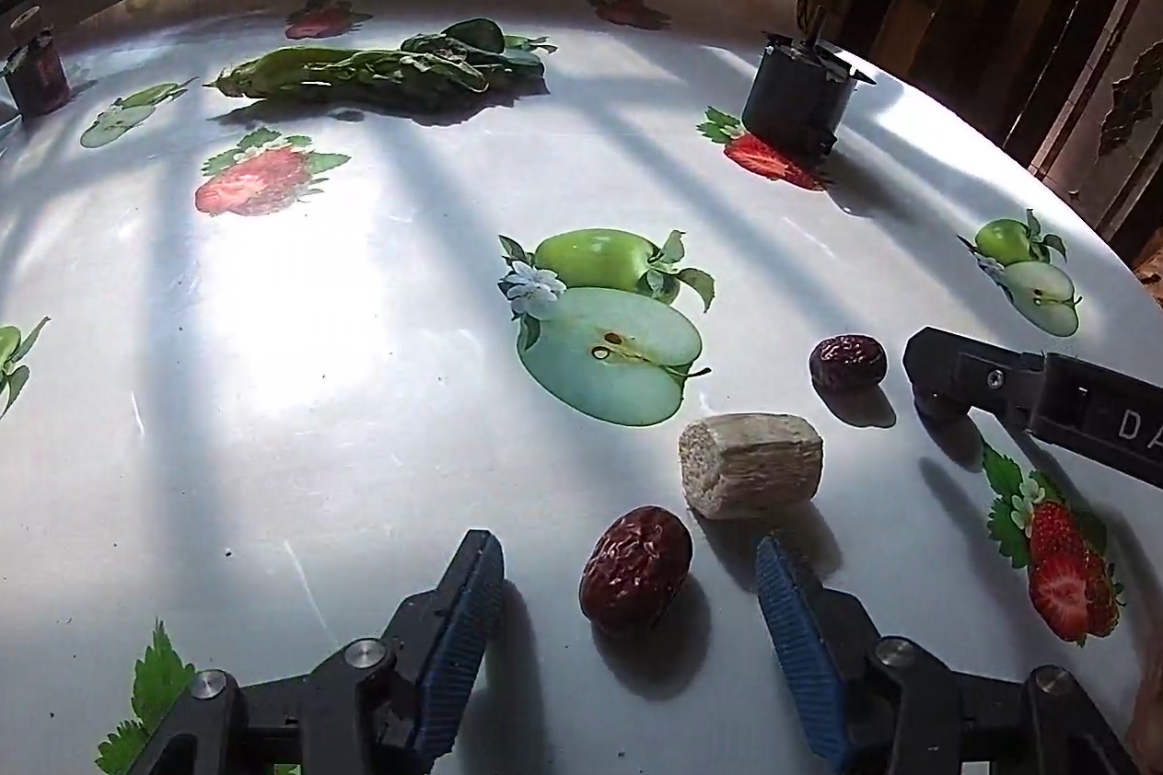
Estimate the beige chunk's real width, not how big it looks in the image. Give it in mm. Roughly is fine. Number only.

37

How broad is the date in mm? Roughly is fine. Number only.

21

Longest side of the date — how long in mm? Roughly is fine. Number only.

30

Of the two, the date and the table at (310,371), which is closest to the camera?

date

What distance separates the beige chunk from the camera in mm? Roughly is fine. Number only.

131

